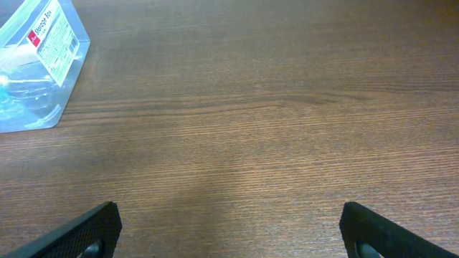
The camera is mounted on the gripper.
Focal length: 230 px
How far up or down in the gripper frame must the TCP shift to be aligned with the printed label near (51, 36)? Up 5.9 cm.
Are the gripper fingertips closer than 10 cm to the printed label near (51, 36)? No.
